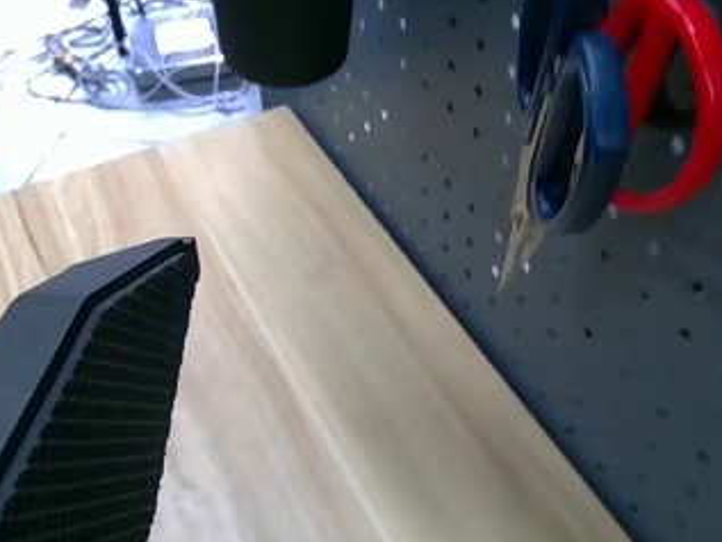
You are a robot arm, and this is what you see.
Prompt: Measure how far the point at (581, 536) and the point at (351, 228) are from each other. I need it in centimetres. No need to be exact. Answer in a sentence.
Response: distance from the point at (581, 536) to the point at (351, 228) is roughly 24 centimetres

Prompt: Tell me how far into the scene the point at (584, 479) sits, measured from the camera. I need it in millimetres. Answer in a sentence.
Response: From the viewpoint of this photo, the point at (584, 479) is 447 millimetres away.

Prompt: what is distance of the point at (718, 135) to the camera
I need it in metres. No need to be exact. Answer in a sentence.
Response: The camera sees the point at (718, 135) at a depth of 0.22 metres.

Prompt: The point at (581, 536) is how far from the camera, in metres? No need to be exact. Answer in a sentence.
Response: From where the picture was taken, the point at (581, 536) is about 0.42 metres away.

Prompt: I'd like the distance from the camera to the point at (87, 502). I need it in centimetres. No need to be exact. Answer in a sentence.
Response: The point at (87, 502) lies at roughly 8 centimetres from the camera.

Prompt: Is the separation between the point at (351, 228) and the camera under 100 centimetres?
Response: Yes.

